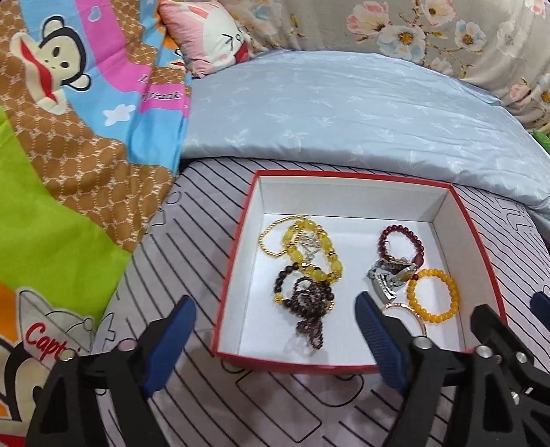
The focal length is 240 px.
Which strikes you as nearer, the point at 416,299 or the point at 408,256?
the point at 416,299

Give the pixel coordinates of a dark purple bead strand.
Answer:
[308,308]

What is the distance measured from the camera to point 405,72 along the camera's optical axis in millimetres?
685

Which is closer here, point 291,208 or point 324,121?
point 291,208

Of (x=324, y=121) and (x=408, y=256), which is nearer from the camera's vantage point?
(x=408, y=256)

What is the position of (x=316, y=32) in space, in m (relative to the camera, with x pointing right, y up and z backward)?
(0.174, 0.802, -0.751)

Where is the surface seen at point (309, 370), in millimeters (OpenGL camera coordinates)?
(21, -91, -127)

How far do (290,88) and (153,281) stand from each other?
1.647 ft

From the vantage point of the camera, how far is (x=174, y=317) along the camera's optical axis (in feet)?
0.278

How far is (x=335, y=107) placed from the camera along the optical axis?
419 millimetres

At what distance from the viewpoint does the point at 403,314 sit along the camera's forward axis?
190mm

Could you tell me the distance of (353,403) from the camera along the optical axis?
0.144 meters

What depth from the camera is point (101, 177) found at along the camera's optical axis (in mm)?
273

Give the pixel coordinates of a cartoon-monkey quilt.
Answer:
[41, 134]

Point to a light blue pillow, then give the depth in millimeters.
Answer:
(351, 114), 396 millimeters

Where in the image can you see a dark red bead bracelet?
[403, 242]

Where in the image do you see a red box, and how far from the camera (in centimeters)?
(238, 247), 18.5 centimeters

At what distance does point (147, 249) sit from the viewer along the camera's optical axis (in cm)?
25.7

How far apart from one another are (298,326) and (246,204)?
0.118 metres

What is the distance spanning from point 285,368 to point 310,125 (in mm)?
347

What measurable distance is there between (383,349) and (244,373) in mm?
139

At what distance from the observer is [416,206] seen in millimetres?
248

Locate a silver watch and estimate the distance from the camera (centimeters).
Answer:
(386, 277), 20.8 centimeters
